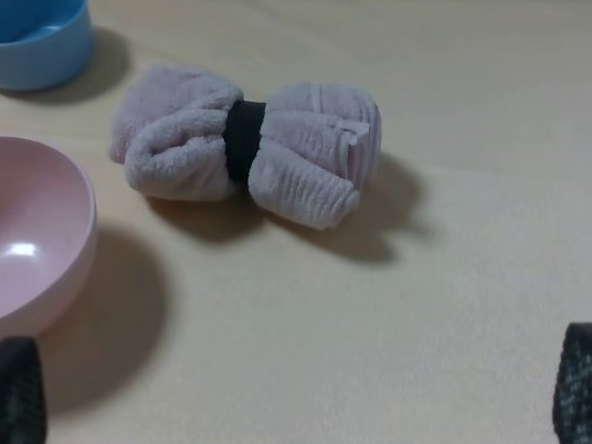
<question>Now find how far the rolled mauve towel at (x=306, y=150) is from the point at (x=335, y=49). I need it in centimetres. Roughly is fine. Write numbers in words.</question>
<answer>Twenty-three centimetres.</answer>
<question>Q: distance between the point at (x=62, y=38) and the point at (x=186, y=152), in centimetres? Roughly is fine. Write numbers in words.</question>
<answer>Twenty centimetres.</answer>
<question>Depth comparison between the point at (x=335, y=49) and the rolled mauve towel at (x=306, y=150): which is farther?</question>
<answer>The point at (x=335, y=49).</answer>
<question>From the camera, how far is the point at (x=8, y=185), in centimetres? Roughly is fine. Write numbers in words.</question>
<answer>Forty-four centimetres.</answer>
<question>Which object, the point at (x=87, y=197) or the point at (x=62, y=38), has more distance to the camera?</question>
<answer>The point at (x=62, y=38).</answer>
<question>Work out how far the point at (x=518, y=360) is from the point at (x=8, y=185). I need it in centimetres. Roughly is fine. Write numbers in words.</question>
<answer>Thirty-four centimetres.</answer>
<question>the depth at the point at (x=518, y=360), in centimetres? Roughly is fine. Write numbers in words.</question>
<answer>Forty centimetres.</answer>
